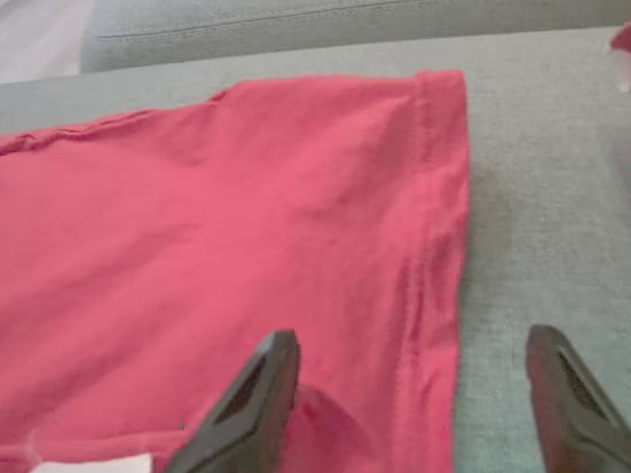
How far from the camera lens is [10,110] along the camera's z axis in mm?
334

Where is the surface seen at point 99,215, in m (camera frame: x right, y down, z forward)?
(-0.077, -0.007, 0.220)

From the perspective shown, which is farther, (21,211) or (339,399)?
(21,211)

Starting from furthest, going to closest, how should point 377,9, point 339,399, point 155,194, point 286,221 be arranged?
point 377,9, point 155,194, point 286,221, point 339,399

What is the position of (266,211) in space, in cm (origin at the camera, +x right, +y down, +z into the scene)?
(-1.5, -0.8, 18.7)

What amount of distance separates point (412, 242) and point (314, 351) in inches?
1.70

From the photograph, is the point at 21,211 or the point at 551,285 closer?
the point at 551,285

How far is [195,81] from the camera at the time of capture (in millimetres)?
320

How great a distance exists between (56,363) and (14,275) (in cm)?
5.0

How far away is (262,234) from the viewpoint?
17.9cm

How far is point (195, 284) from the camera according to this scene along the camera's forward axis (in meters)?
0.175

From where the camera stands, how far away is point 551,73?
0.262m

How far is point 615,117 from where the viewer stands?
0.220 metres

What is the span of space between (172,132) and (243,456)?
187 mm

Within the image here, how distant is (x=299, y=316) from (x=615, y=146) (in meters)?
0.141

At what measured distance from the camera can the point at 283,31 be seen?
0.503 meters

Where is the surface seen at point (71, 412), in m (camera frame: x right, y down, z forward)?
(-0.062, 0.046, 0.152)

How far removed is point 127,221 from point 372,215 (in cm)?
9.3

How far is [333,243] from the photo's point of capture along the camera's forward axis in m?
0.165

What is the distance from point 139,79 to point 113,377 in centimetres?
22.4

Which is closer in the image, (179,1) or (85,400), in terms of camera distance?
(85,400)

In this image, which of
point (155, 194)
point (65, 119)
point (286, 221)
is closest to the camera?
point (286, 221)

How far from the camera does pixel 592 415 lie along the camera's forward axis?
0.246 ft
